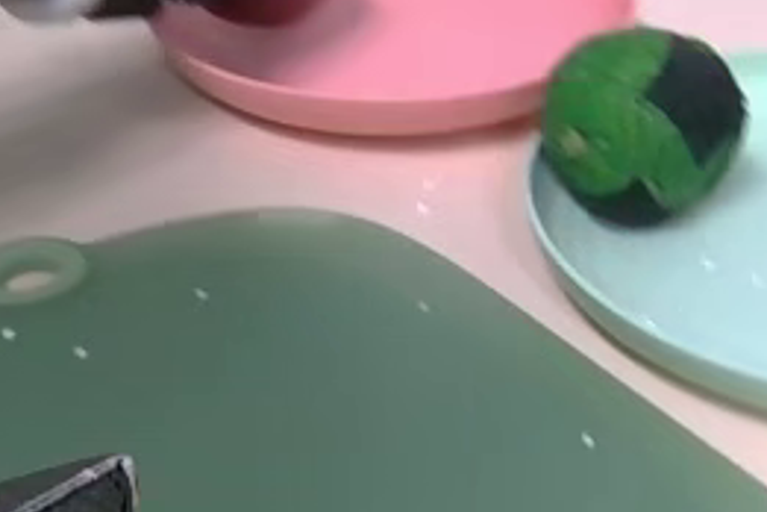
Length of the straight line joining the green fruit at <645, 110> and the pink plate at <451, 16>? About 168 millimeters.
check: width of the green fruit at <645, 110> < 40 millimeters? No.
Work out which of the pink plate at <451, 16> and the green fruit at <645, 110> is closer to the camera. The nearer one is the green fruit.
